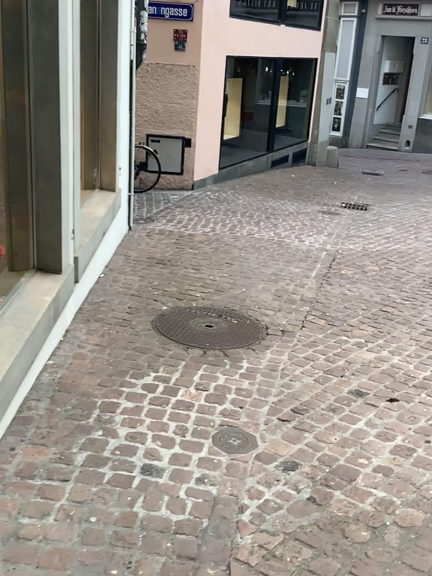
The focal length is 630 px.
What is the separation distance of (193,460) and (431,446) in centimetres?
99

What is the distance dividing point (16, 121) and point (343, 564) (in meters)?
2.54

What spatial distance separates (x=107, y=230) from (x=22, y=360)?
2249 mm

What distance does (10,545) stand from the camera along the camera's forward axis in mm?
2028

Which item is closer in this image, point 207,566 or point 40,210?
point 207,566

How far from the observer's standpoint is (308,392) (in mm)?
3165

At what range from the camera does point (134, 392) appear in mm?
3048

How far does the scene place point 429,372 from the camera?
337 cm

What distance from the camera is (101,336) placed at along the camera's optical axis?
144 inches

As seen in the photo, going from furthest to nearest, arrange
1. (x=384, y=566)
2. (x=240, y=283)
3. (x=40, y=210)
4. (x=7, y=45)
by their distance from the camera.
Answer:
1. (x=240, y=283)
2. (x=40, y=210)
3. (x=7, y=45)
4. (x=384, y=566)

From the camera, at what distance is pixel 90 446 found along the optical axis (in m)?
2.58

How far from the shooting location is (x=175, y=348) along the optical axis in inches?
142

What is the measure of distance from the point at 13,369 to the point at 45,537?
2.51 ft

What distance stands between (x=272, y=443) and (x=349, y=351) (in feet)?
3.69

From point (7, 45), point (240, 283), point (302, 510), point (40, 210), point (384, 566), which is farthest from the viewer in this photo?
point (240, 283)

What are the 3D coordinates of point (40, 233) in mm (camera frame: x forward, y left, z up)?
(3430, 968, 298)

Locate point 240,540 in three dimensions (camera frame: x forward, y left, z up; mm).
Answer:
(2141, -81, -835)

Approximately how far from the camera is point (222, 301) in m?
4.42

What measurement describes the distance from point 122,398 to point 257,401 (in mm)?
648

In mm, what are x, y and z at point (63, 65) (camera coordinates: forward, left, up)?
(3214, 800, 1164)

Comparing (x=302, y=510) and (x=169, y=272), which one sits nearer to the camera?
(x=302, y=510)

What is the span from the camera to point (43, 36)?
3053 millimetres
